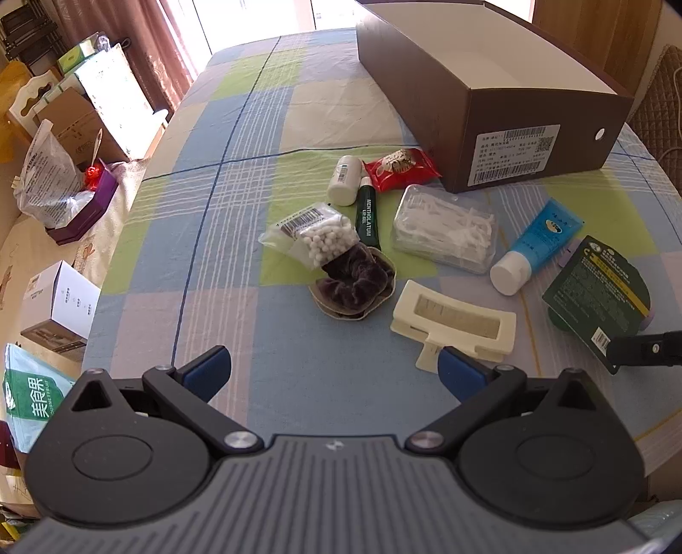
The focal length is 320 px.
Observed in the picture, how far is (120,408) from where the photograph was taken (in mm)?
62

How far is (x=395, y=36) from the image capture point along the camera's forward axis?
0.885ft

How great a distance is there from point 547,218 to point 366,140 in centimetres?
21.5

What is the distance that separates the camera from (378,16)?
29.1 centimetres

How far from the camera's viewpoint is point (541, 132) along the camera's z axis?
0.23 meters

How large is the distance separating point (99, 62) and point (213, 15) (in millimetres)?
920

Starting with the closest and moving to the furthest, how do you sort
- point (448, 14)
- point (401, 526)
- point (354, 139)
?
point (401, 526) → point (354, 139) → point (448, 14)

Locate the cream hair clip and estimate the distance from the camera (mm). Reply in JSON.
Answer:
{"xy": [454, 326], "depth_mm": 203}

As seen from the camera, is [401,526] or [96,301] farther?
[96,301]

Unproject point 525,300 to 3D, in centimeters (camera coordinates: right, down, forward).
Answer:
(15.6, 2.3, 22.6)

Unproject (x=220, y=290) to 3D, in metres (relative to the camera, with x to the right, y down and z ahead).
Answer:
(-0.100, 0.017, 0.264)

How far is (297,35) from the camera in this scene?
561 millimetres

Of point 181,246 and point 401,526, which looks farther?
point 181,246

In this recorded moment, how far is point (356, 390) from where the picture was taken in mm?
211

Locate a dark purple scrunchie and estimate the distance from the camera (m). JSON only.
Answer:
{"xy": [356, 281], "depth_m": 0.216}

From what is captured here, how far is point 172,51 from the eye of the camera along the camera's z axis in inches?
42.86

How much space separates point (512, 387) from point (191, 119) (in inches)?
20.49

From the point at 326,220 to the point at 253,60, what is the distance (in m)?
0.50

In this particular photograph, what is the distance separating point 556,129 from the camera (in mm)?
225
